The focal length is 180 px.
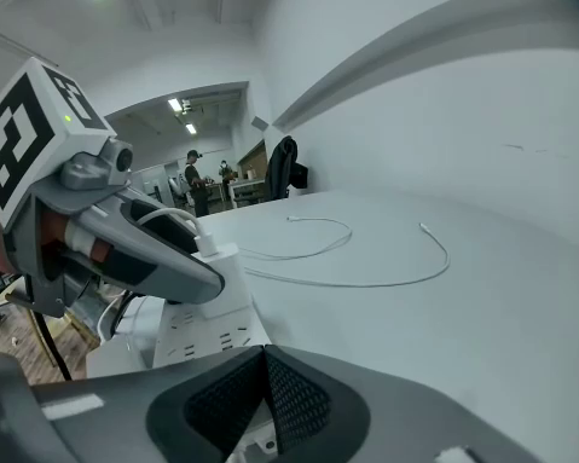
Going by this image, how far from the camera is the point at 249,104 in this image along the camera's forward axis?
7.922 feet

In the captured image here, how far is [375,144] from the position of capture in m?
1.088

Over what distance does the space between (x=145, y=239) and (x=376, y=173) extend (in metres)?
1.296

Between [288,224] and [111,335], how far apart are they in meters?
0.431

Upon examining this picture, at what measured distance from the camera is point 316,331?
14.9 cm

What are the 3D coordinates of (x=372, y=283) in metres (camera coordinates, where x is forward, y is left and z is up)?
(0.210, -0.104, -0.061)

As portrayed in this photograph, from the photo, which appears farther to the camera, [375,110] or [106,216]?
[375,110]

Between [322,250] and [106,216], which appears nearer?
[106,216]

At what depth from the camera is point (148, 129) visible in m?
4.133

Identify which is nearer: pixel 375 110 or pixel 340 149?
pixel 375 110

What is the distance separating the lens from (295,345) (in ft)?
0.447

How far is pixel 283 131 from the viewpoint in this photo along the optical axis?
7.956ft

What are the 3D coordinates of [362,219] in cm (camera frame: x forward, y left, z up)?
(46.4, -18.8, 3.4)

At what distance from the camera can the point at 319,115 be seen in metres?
1.576

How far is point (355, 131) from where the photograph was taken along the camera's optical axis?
122.2cm

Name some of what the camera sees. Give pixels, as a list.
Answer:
- power strip [191, 342]

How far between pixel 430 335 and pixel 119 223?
0.253 metres

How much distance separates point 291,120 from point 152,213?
7.950ft
